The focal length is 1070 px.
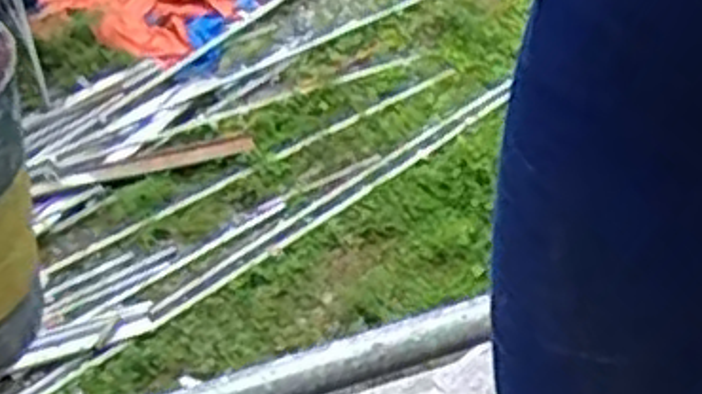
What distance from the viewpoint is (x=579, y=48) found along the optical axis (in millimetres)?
349

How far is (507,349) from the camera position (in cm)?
43.2

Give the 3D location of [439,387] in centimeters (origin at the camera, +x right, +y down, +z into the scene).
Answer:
(7.4, 16.2, 90.3)

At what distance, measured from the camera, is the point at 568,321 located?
391 millimetres

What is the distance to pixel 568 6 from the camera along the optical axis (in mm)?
352

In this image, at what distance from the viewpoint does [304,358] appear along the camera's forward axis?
1.046 metres

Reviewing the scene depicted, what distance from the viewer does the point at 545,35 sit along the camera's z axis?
1.185 feet

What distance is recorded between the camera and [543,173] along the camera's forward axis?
0.373 metres

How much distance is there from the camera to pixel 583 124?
358mm

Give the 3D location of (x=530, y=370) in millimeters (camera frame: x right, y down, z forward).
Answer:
(70, 69, 424)

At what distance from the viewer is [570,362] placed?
399mm
